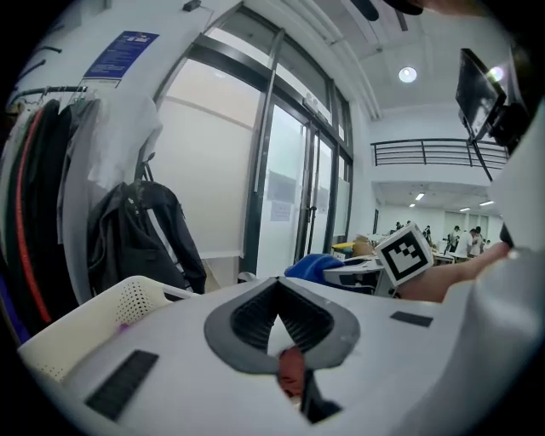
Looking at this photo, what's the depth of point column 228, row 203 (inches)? Roughly 41.9 in.
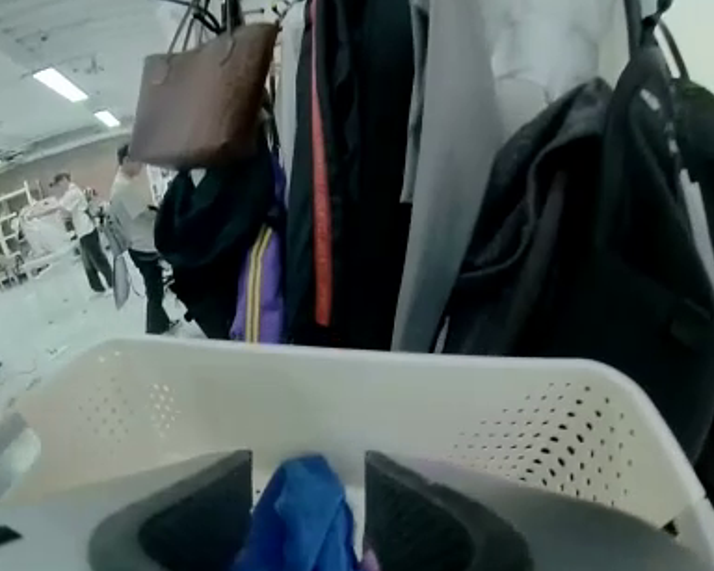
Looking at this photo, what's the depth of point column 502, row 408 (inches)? Roughly 5.8 in.
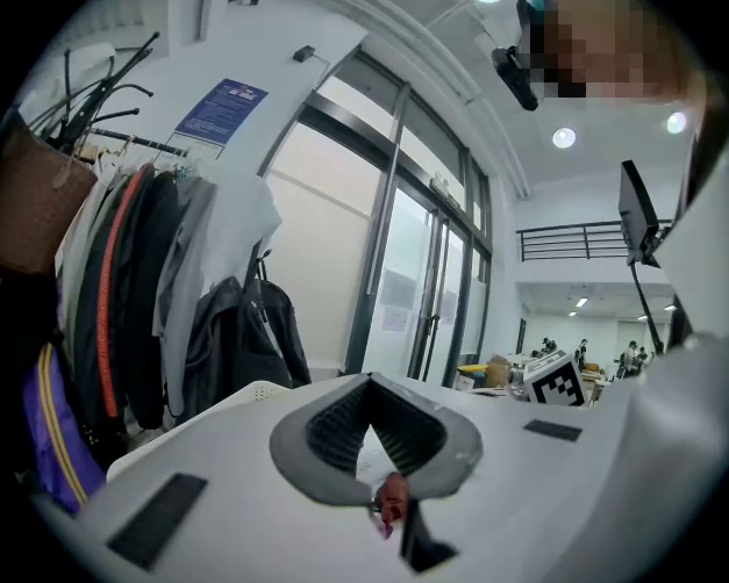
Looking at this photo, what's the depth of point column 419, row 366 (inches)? Roughly 67.8 in.
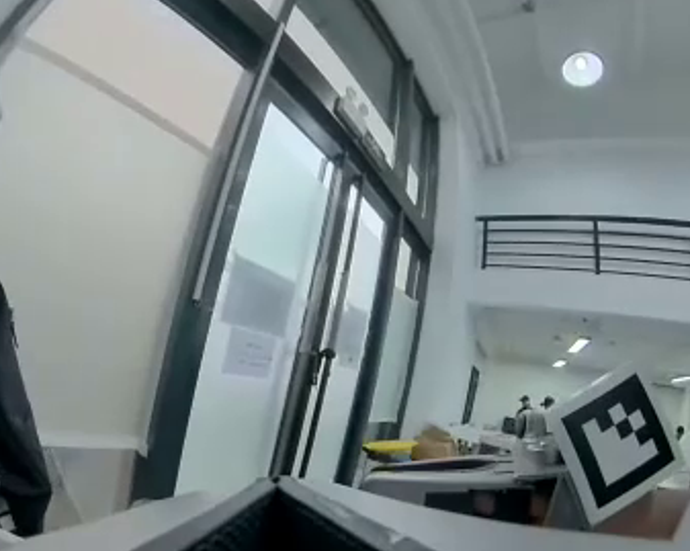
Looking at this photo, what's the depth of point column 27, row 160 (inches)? Roughly 24.0 in.
